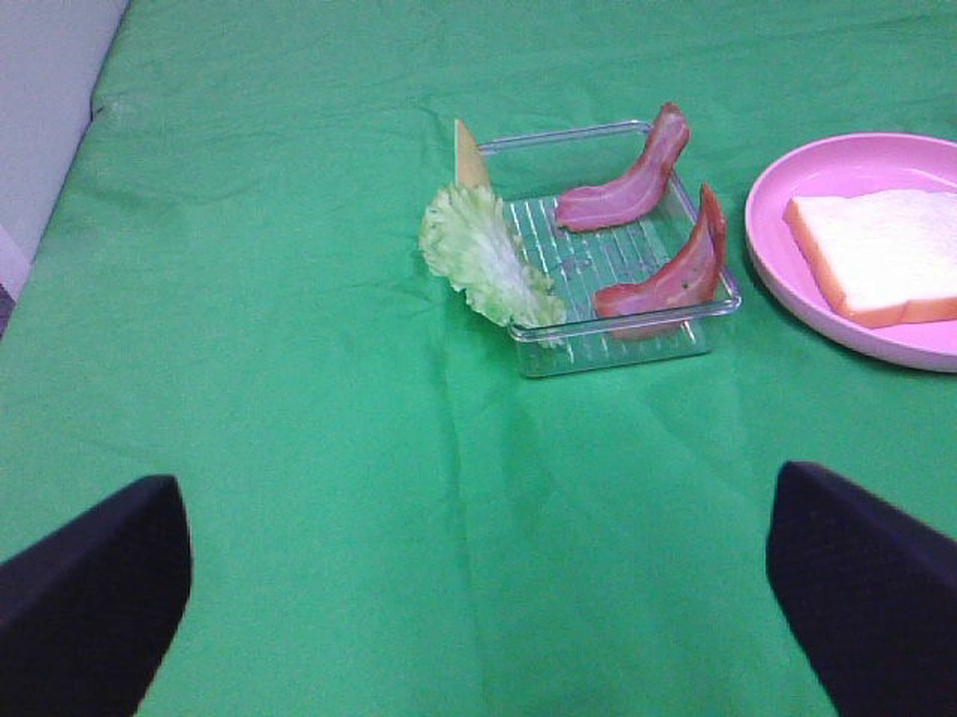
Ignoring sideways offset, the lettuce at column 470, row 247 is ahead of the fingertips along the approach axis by 32.3 centimetres.
